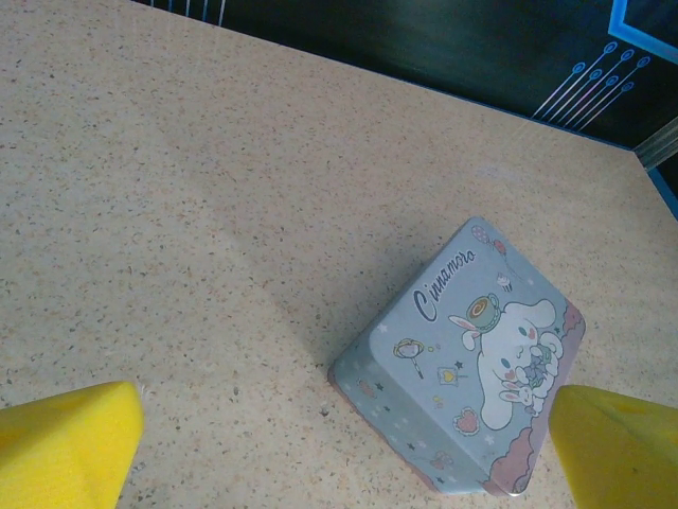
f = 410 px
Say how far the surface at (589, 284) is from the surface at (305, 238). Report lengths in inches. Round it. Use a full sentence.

The actual distance between the surface at (589, 284) and the surface at (305, 238) is close to 14 inches.

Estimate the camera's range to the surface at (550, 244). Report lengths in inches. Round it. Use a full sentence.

Measured from the camera, the surface at (550, 244) is 20 inches away.

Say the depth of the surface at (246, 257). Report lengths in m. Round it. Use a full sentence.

The surface at (246, 257) appears at a camera distance of 0.33 meters.

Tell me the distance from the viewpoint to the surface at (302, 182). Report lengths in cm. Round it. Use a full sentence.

Seen from the camera, the surface at (302, 182) lies at a depth of 39 centimeters.

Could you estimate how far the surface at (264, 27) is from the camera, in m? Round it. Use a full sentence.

Seen from the camera, the surface at (264, 27) lies at a depth of 0.50 meters.

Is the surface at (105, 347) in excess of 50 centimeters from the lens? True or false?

false

